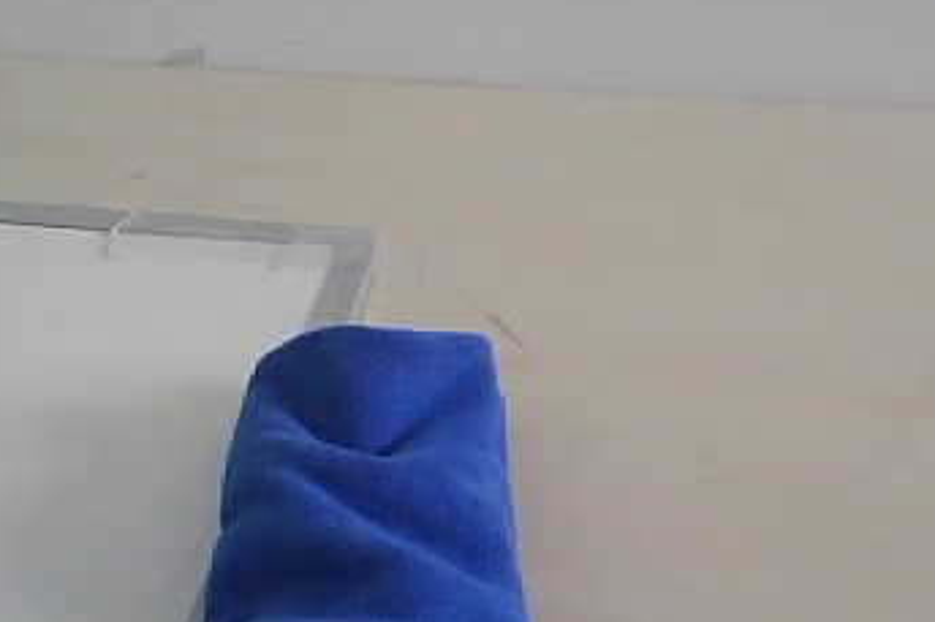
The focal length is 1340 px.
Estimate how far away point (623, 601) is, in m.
0.372
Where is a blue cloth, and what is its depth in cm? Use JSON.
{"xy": [365, 566], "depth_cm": 30.5}
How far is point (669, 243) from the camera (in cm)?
53.8
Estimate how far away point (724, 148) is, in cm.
60.8
